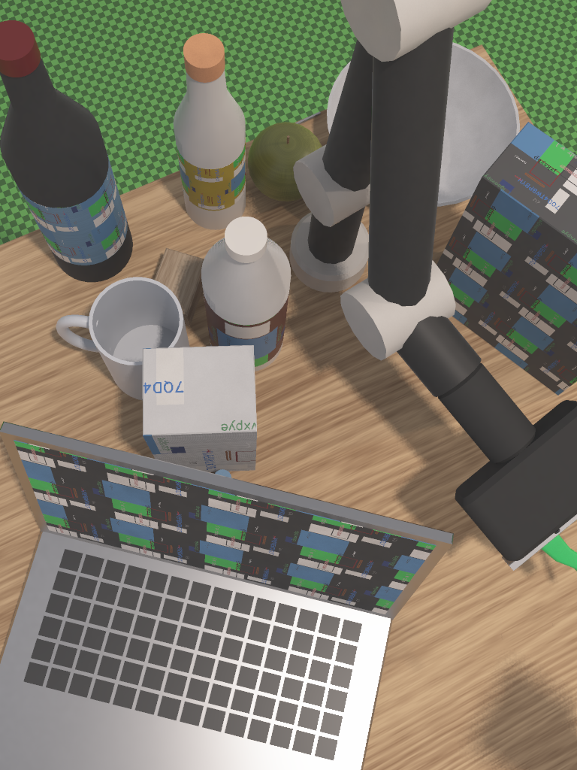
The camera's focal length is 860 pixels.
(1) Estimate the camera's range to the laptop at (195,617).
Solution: 726 millimetres
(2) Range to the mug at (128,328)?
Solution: 794 millimetres
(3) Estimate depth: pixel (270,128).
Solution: 804 millimetres
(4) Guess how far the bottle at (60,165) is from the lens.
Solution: 629 millimetres
